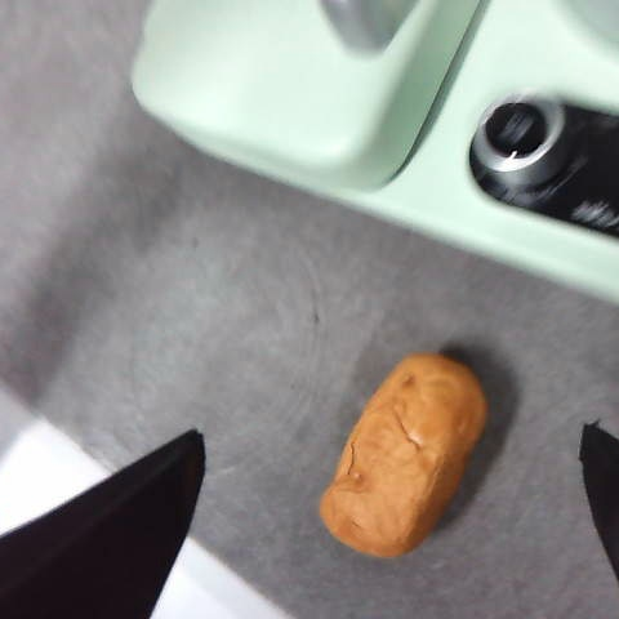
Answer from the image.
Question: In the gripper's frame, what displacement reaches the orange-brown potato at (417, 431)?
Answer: 1.0 cm to the right; 6.5 cm down; 10.5 cm forward

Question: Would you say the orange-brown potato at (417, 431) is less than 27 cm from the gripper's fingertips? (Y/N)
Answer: Y

